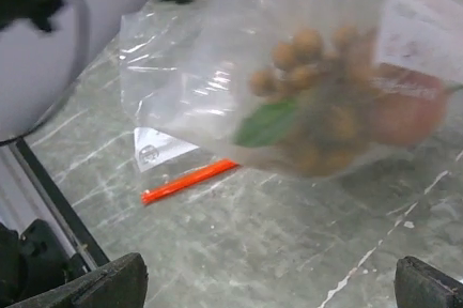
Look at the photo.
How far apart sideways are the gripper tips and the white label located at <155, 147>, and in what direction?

Left: 146 mm

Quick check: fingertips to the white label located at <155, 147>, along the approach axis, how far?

279 mm

